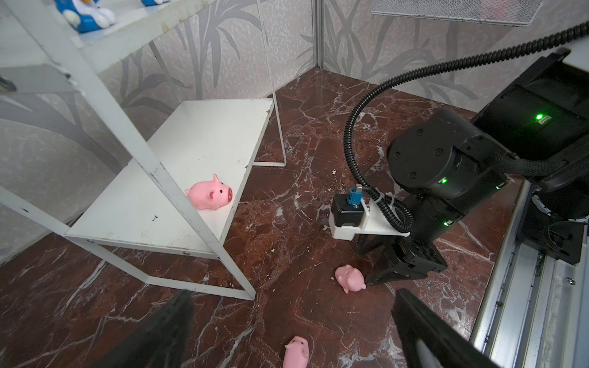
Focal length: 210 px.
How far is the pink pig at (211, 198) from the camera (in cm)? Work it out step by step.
Physical size ≈ 3.4 cm
Opposite edges: (203, 181), (217, 209)
Size in pixels = sqrt((217 - 203)^2 + (209 - 181)^2) = 31 px
Distance = focal length * physical size / size in pixels = 210 * 3.4 / 31 = 23.0 cm
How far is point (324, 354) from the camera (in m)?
0.282
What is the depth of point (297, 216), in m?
0.420
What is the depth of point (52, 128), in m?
0.427
